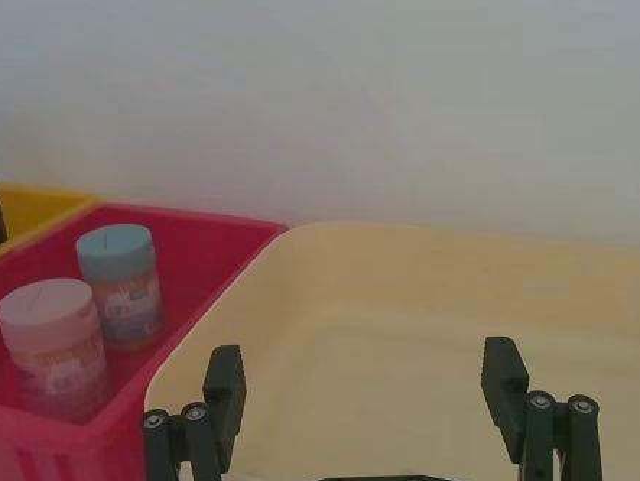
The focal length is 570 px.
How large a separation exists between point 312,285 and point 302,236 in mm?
41

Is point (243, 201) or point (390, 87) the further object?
point (243, 201)

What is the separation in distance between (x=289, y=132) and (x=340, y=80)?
0.197ft

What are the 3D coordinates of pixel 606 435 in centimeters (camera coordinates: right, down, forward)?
(16.3, 11.1, 31.3)

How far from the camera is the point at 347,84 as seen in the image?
0.417 meters

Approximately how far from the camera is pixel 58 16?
0.484 metres

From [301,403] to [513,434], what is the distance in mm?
226

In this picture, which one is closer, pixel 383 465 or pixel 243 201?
pixel 383 465

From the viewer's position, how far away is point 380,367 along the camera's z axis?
383 mm

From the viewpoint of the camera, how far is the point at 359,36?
400mm

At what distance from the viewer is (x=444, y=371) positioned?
37.5 cm

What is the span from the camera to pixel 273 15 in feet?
1.368

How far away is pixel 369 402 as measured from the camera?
13.95 inches

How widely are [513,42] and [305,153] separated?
0.568 feet

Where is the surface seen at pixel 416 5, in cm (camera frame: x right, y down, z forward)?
(6.4, -15.6, 37.6)

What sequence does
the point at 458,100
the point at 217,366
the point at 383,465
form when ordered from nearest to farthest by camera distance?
1. the point at 217,366
2. the point at 383,465
3. the point at 458,100

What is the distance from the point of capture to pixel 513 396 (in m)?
0.153

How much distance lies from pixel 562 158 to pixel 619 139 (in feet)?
0.119

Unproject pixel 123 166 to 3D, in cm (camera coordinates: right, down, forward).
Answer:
(-17.8, -6.7, 52.3)

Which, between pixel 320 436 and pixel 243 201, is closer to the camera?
pixel 320 436

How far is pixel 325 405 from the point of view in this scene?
1.160ft

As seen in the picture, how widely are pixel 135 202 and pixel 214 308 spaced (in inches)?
9.98

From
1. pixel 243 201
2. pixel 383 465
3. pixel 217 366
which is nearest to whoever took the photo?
pixel 217 366
